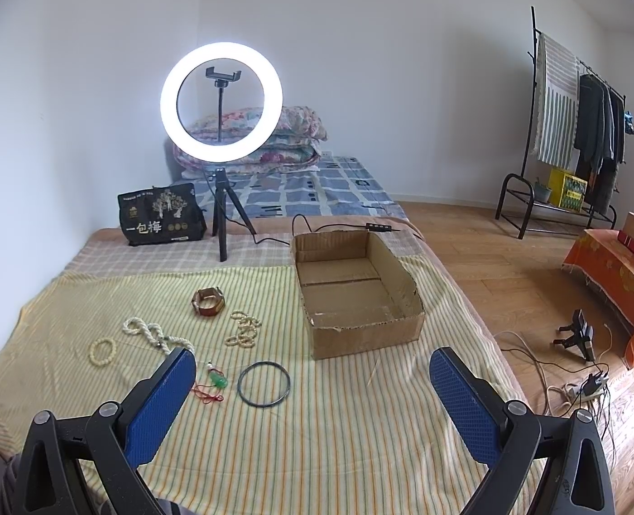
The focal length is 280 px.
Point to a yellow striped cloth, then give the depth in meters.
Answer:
[319, 443], 0.258 meters

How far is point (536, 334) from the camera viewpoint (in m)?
0.78

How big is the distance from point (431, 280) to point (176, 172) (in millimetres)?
1328

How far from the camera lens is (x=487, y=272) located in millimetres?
1132

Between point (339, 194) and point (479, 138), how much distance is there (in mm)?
1404

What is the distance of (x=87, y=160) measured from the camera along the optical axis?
603 mm

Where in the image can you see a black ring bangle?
(263,383)

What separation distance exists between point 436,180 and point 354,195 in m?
1.12

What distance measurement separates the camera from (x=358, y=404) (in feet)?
0.99

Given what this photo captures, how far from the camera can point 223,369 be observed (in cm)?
34.2

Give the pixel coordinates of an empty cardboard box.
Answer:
(359, 294)

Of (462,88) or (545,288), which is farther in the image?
(462,88)

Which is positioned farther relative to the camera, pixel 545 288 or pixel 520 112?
pixel 520 112

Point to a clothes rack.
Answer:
[533, 80]

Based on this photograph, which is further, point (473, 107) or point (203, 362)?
point (473, 107)

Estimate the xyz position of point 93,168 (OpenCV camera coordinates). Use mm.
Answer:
(-705, -291, 638)

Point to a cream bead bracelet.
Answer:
(102, 350)

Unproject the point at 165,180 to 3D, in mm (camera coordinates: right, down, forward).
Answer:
(-735, -383, 1183)

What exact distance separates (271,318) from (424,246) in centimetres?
44.0

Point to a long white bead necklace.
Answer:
(156,334)

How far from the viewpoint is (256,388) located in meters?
0.32

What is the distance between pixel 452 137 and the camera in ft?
5.43

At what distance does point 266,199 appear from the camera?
973 mm
